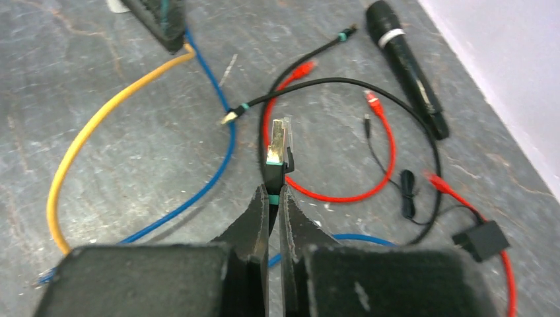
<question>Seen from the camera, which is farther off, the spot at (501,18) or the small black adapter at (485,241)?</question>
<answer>spot at (501,18)</answer>
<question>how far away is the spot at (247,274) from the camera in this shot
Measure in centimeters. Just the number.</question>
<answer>4.7</answer>
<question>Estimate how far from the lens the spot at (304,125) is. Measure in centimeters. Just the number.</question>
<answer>37.6</answer>
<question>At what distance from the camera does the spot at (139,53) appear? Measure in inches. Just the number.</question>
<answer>14.7</answer>
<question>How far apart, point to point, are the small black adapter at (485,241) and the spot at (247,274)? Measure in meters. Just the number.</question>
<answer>0.383</answer>
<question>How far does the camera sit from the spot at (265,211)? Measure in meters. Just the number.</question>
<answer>0.107</answer>
